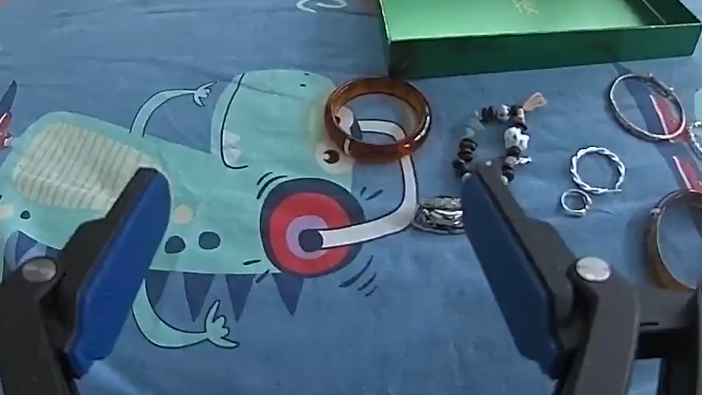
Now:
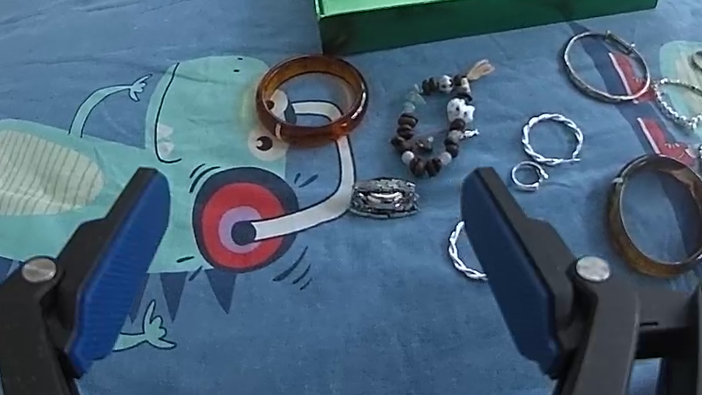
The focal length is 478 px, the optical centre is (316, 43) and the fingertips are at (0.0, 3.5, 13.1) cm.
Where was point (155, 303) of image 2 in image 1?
[220, 303]
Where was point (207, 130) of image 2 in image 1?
[275, 140]
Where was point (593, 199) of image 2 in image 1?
[632, 227]
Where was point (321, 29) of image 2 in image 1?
[389, 52]
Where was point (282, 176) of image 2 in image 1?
[348, 189]
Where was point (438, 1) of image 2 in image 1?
[496, 35]
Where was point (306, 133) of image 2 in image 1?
[371, 150]
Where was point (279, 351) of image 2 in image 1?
[343, 354]
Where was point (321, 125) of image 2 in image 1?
[386, 144]
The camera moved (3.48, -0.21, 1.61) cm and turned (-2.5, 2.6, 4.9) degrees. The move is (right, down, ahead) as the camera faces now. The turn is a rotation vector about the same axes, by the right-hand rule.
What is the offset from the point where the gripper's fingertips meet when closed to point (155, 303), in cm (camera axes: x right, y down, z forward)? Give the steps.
In image 1: (220, 303)
Lens distortion: too large to triangulate
Depth by eye ≈ 21.9 cm
Right of the camera ≈ -8.7 cm
Down from the camera ≈ 14.0 cm
Offset = (right, down, depth) − fingertips = (-8.7, 14.0, 21.9) − (0.0, 3.5, 13.1) = (-8.7, 10.5, 8.8) cm
Would closing now pinch that exact spot? no
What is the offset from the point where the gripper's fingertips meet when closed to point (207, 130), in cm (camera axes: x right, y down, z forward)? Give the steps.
In image 1: (275, 140)
Lens distortion: small
Without the rotation = (275, 140) rotated by (2.5, -2.6, -4.9) degrees = (261, 123)
Parallax in x = 261 − 207 = 54 px
Pixels from centre = 261 − 316 = -55 px
Depth = (focal length × move right − pixels from centre × move ahead) / parallax = (478 × 3.48 − (-55) × 1.61) / 54 = (1663.44 − (-88.55)) / 54 = 1751.99 / 54 = 32.4 cm
Right of the camera ≈ -7.6 cm
Down from the camera ≈ 6.1 cm
Offset = (right, down, depth) − fingertips = (-7.6, 6.1, 32.4) − (0.0, 3.5, 13.1) = (-7.6, 2.6, 19.3) cm
Would closing now pinch that exact spot? no
